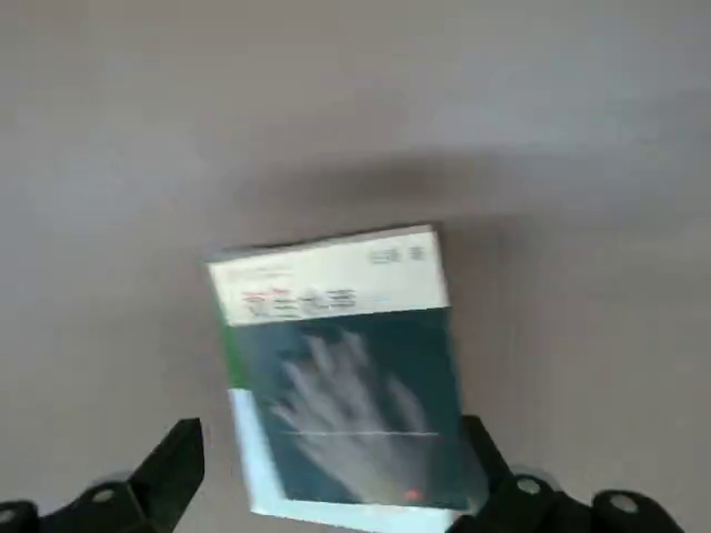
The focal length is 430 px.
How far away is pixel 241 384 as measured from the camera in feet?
1.176

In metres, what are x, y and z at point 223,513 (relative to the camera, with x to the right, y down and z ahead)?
(-0.141, 0.260, 0.452)

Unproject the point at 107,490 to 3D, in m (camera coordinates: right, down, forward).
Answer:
(-0.059, 0.053, 0.102)

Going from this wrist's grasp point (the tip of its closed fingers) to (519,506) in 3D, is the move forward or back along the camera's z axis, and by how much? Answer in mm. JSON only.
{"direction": "back", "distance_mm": 67}

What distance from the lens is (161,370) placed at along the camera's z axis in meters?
0.425

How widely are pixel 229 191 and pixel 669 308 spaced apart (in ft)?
1.134

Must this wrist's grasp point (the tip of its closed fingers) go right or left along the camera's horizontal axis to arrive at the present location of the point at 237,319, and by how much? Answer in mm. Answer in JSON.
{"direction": "left", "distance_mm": 83}

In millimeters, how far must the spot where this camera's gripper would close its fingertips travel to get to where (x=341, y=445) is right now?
199

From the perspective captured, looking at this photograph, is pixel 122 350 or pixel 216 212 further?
pixel 122 350

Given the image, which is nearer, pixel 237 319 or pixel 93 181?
pixel 237 319

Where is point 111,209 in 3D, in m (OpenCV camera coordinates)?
(-0.226, -0.055, 0.394)

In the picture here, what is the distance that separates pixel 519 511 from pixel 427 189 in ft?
0.852

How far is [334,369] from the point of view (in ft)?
1.037

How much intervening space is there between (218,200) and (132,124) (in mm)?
100

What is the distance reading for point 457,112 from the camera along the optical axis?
0.304m

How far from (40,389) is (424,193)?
18.54 inches

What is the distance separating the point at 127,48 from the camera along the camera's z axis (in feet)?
1.155

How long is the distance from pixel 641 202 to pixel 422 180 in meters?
0.149

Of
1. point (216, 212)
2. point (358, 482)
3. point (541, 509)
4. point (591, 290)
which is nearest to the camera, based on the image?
point (541, 509)

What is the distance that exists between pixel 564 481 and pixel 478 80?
1.057 ft

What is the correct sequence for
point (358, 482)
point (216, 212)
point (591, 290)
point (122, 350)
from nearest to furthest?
1. point (591, 290)
2. point (358, 482)
3. point (216, 212)
4. point (122, 350)

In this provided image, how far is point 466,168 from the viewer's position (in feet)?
1.021

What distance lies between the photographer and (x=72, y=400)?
46.6cm

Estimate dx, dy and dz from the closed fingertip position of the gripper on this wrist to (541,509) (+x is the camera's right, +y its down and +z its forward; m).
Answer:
(0.047, -0.005, -0.067)

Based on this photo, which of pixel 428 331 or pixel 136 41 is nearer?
pixel 428 331

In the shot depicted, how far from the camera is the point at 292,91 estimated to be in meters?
0.328

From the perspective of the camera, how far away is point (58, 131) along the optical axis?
15.26 inches
